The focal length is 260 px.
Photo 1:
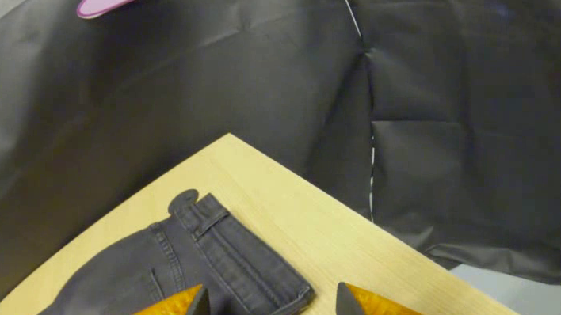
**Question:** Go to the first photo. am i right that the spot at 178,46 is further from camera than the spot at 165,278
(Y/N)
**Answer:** Y.

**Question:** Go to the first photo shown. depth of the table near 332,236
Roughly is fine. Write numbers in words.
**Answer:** Twenty-one centimetres.

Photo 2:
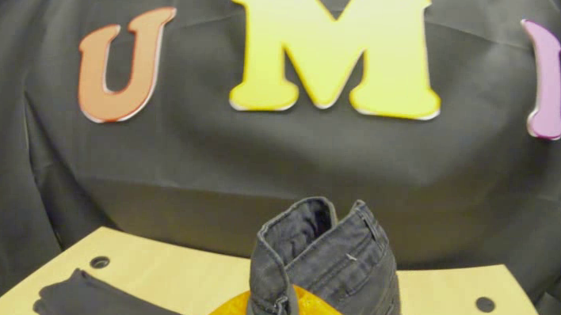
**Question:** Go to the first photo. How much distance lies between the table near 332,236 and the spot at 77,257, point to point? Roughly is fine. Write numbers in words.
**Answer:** Forty-seven centimetres.

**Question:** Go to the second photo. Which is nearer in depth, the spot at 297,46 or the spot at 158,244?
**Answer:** The spot at 297,46.

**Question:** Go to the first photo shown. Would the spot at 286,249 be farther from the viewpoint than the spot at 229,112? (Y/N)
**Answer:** N.

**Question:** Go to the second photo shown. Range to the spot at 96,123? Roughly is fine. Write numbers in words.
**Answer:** Fifty centimetres.

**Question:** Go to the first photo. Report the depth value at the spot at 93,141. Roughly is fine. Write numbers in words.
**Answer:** Thirty-eight centimetres.

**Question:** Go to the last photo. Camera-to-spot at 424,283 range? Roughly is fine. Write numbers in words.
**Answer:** Forty-two centimetres.

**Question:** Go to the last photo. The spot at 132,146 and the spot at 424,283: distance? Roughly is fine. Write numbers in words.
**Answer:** Seventy-two centimetres.

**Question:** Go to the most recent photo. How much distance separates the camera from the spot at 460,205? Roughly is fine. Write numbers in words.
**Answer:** Forty centimetres.

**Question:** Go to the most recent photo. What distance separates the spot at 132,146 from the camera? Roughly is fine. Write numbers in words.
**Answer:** Forty-nine centimetres.

